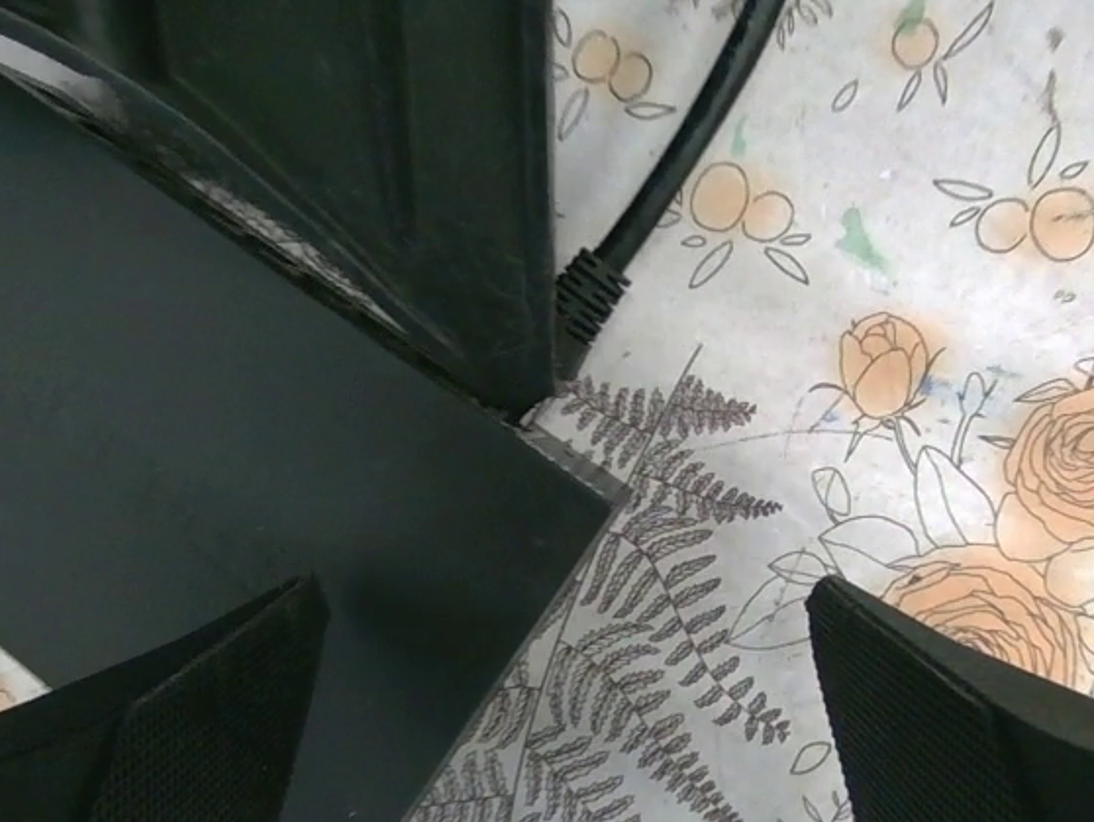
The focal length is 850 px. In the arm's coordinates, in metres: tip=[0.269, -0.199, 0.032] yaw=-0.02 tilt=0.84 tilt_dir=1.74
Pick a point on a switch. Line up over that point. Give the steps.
Switch: pixel (140, 452)
Spot straight below the gripper: (570, 586)
Offset right in the image ≈ -0.084 m
Offset up in the image ≈ 0.023 m
Image right, in the arm's axes = (cos(yaw), sin(yaw)) = (cos(-0.02), sin(-0.02)) = (1.000, -0.020)
Image up, in the arm's axes = (-sin(yaw), cos(yaw)) = (0.020, 1.000)
Move = offset right * image right + offset up * image up = -0.084 * (1.000, -0.020) + 0.023 * (0.020, 1.000) = (-0.084, 0.025) m
Target = tip + move = (0.269, -0.199) + (-0.084, 0.025) = (0.185, -0.174) m
Distance to move = sqrt((-0.084)^2 + 0.025^2) = 0.088 m
Lined up already (within 0.02 m)? 0.088 >= 0.02, so no
